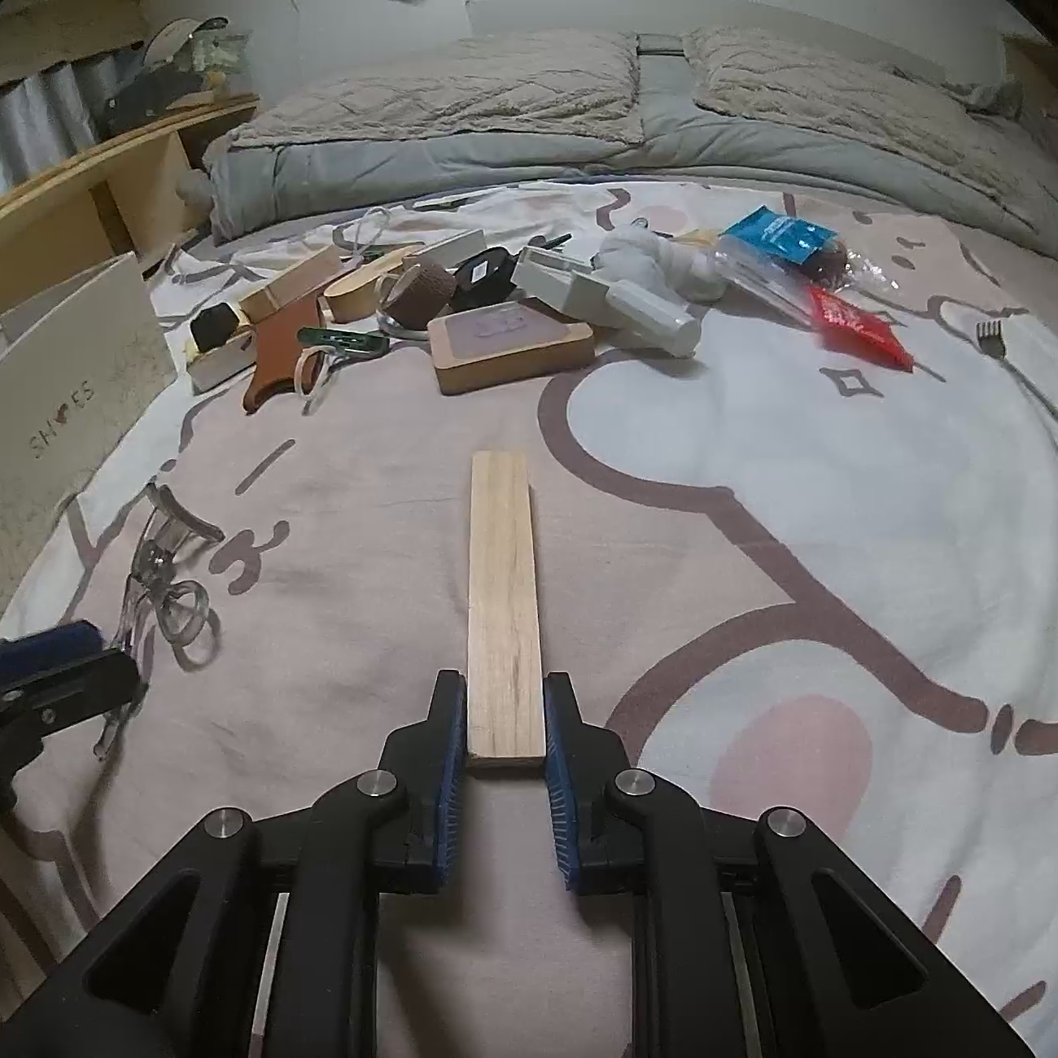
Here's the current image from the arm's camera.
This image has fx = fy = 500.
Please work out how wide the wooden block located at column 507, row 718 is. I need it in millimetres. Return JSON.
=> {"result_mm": 17}
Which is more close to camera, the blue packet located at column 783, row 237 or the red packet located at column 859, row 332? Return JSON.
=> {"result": "red packet"}
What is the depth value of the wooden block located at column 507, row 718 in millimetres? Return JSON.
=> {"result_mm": 108}
